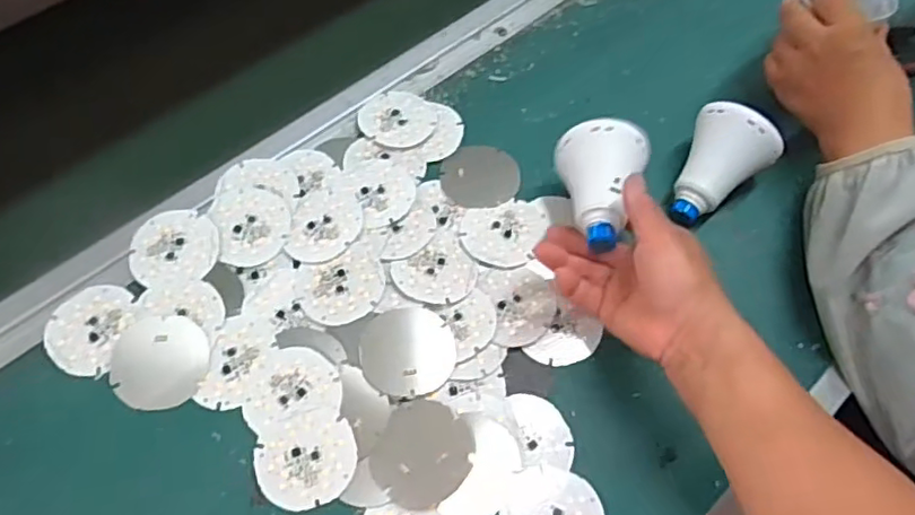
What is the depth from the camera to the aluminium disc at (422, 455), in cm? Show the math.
Edges: (422, 399), (422, 510)
True size across the line of sight ≈ 6.8 cm
Apparent size = 510 - 399 = 111 px
Focal length ≈ 680 px
Distance from the camera = focal length * true size / apparent size = 680 * 6.8 / 111 = 41.7 cm
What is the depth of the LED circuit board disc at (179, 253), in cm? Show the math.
Edges: (130, 248), (219, 248)
True size across the line of sight ≈ 6.2 cm
Apparent size = 219 - 130 = 89 px
Distance from the camera = focal length * true size / apparent size = 680 * 6.2 / 89 = 47.4 cm
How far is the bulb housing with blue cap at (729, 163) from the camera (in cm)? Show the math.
Edges: (669, 212), (776, 126)
True size across the line of sight ≈ 10.0 cm
Apparent size = sqrt((776 - 669)^2 + (212 - 126)^2) = 137 px
Distance from the camera = focal length * true size / apparent size = 680 * 10.0 / 137 = 49.6 cm
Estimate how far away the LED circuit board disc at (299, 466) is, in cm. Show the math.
Edges: (253, 458), (358, 458)
True size across the line of sight ≈ 6.3 cm
Apparent size = 358 - 253 = 105 px
Distance from the camera = focal length * true size / apparent size = 680 * 6.3 / 105 = 40.8 cm
